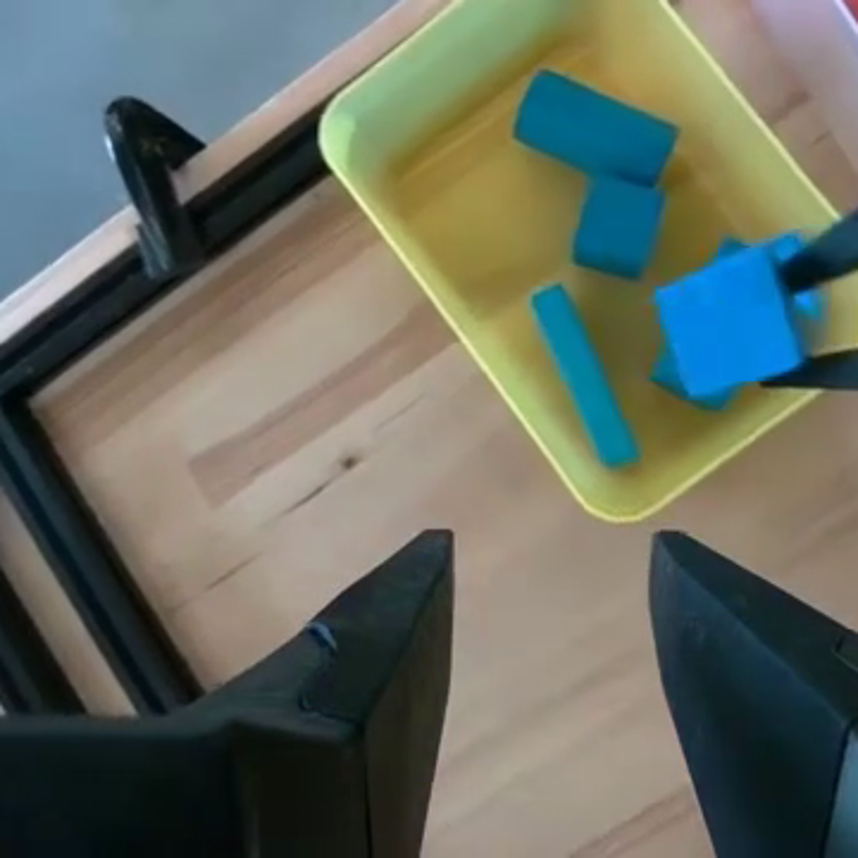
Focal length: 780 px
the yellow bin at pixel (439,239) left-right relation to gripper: left
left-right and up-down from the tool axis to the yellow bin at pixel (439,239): left: 34 millimetres and up: 22 millimetres
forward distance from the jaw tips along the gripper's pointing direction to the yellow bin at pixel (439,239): 243 millimetres
